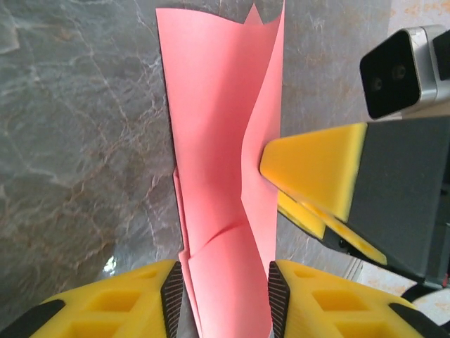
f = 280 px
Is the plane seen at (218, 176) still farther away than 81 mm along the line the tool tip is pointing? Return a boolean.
false
